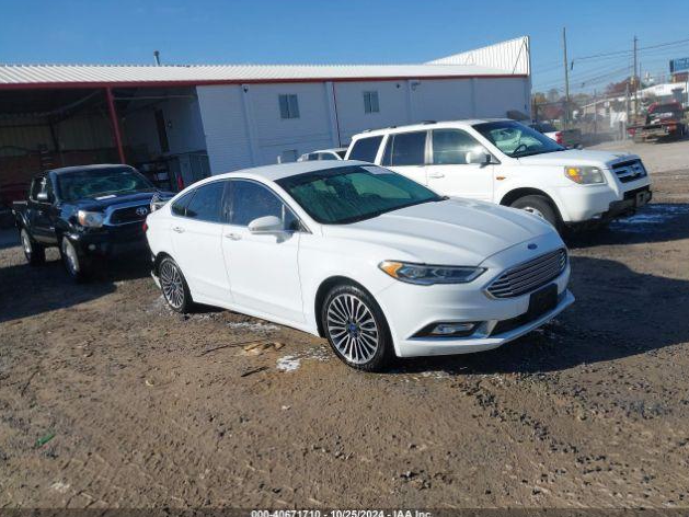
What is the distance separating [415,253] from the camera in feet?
12.7

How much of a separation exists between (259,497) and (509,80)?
3955cm

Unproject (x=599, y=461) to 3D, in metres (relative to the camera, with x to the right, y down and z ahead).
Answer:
(1.34, 1.06, 2.92)

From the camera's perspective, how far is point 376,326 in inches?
158

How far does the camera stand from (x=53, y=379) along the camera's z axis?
4904 millimetres

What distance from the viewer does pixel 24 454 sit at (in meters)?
3.65

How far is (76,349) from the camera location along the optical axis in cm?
564

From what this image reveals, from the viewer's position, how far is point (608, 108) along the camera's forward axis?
53358 mm

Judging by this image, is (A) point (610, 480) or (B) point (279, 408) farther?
(B) point (279, 408)

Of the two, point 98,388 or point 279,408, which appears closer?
point 279,408

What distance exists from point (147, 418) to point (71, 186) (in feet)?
21.3

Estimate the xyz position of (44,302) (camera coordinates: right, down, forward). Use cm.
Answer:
(-419, 62, 780)

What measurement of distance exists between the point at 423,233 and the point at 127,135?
106 ft

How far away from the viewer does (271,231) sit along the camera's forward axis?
4.55 m

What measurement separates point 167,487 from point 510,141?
21.9ft

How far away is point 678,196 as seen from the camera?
10.7m

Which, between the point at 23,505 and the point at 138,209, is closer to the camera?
the point at 23,505

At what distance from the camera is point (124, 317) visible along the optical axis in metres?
6.64

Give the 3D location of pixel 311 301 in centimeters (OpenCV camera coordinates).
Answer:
(-26, 34, 441)

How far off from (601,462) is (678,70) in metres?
81.3

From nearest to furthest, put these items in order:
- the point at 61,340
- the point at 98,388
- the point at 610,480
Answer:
the point at 610,480
the point at 98,388
the point at 61,340

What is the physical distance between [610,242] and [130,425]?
657cm

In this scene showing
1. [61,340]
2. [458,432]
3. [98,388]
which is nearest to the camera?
[458,432]
